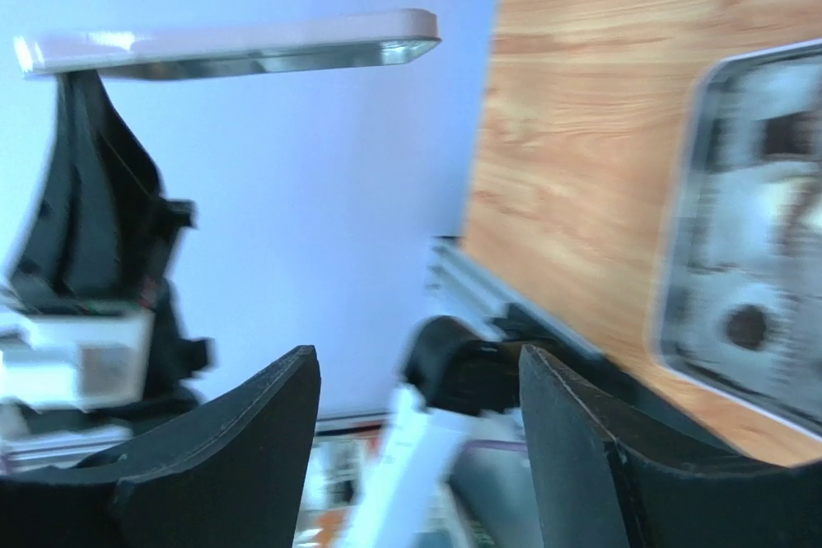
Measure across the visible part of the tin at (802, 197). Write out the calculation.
True span ~ 19.6 cm
Opposite edges: (802, 43), (802, 429)
Apparent span = 429 - 43 = 386 px
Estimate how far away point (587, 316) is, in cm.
48.0
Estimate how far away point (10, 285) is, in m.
0.261
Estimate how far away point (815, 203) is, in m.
0.275
